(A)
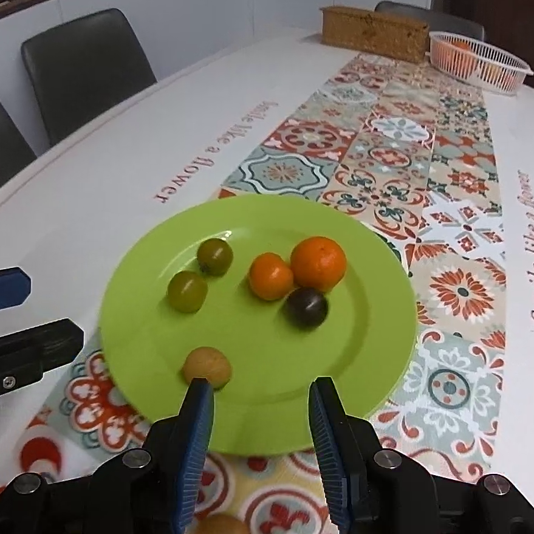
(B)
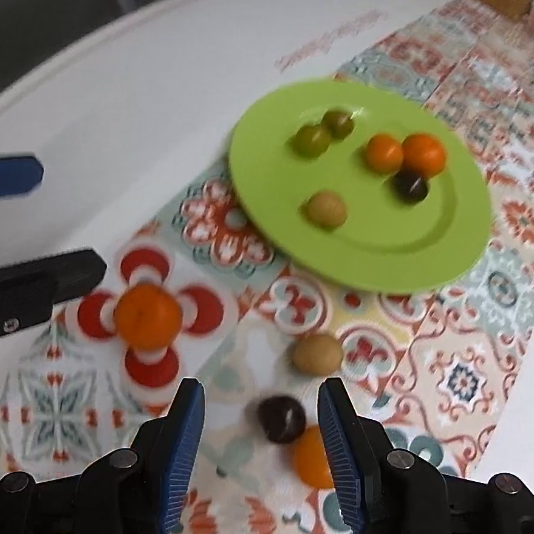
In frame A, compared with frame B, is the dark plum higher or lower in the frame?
higher
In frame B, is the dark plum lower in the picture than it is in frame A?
yes
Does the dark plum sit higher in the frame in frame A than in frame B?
yes
